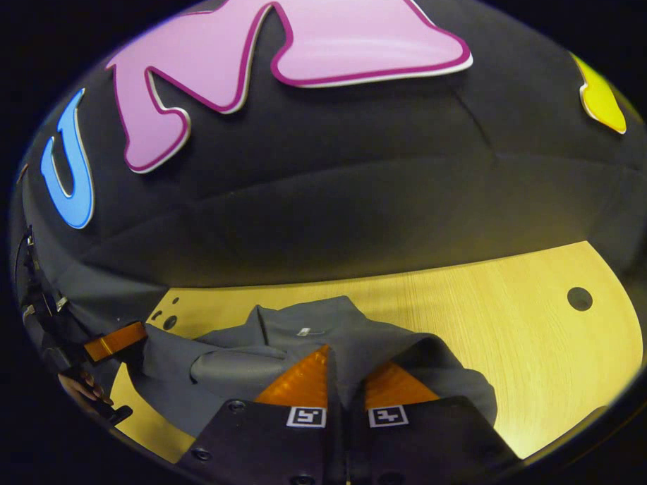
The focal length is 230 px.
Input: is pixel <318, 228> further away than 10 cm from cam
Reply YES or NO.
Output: YES
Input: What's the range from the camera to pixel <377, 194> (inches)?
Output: 9.0 in
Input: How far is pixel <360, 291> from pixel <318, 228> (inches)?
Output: 6.3 in
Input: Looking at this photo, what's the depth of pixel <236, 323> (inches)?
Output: 15.8 in
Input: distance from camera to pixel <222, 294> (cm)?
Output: 49.5 cm
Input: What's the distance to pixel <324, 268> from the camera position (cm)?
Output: 36.0 cm
